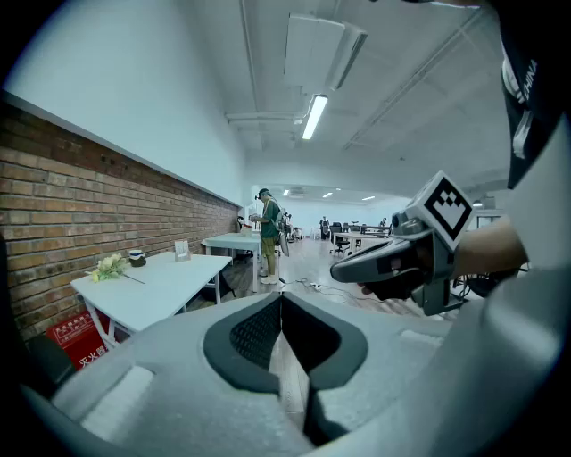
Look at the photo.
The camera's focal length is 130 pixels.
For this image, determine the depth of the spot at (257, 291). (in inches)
73.9 in.
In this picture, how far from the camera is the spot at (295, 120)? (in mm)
1979 mm.
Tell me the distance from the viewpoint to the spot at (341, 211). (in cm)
504.7 cm.
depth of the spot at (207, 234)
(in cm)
187.8 cm.
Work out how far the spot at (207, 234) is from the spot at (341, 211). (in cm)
471.0 cm.
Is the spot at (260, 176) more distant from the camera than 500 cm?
No.
